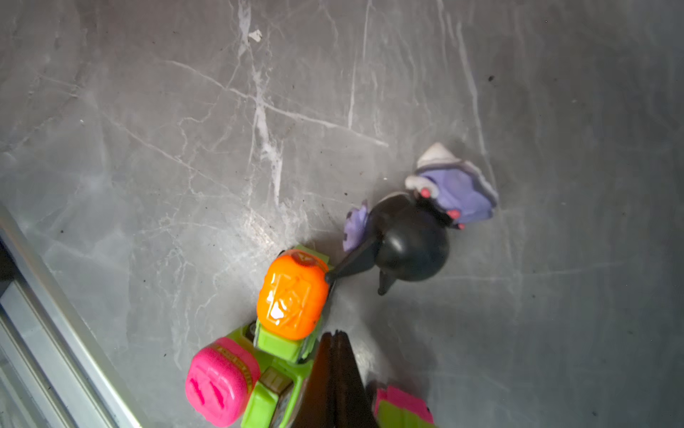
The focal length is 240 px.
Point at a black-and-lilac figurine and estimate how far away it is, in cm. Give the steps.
Location: (395, 237)
Opposite edges: (351, 274), (481, 171)
Span in pixels = sqrt((481 - 351)**2 + (274 - 171)**2) = 166 px
True span ~ 5.6 cm
Depth = focal length * true span / span in pixels = 240 * 5.6 / 166 = 8.1 cm
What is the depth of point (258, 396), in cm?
9.9
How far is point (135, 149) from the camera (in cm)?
14.6
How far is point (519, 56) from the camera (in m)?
0.106
